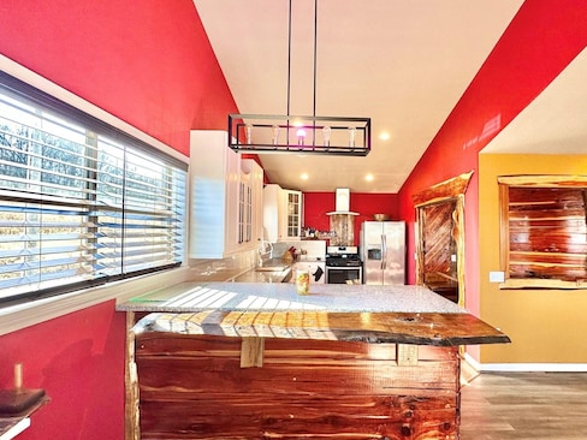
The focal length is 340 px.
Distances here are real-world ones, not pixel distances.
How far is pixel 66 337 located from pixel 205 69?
2509mm

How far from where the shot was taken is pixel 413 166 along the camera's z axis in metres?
5.90

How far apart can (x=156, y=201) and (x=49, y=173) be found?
951 millimetres

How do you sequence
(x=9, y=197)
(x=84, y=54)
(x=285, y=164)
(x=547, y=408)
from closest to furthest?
(x=9, y=197), (x=84, y=54), (x=547, y=408), (x=285, y=164)

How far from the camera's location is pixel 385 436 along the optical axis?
6.18ft

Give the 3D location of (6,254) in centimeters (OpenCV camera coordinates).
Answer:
(-98, 12, 127)

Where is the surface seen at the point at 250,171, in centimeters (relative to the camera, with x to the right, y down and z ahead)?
(-42, -51, 357)

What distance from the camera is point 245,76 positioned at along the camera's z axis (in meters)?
3.83

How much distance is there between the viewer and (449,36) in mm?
3082

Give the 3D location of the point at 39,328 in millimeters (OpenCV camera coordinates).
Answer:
(-952, 414, 1382)

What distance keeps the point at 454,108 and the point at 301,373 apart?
3816 millimetres

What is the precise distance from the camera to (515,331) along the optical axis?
3.31 m

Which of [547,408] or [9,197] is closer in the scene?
[9,197]

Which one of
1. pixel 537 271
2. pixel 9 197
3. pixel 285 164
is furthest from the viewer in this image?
pixel 285 164

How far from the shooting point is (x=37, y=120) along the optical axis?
4.64 ft

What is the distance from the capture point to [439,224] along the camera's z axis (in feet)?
17.5

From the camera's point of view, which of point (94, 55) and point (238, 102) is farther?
point (238, 102)

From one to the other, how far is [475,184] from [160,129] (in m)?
3.07

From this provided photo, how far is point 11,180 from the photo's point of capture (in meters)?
1.26

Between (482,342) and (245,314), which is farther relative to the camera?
(245,314)

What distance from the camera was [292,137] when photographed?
5153 mm

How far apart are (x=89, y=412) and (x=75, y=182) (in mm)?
1093

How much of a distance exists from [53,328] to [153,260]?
908 millimetres
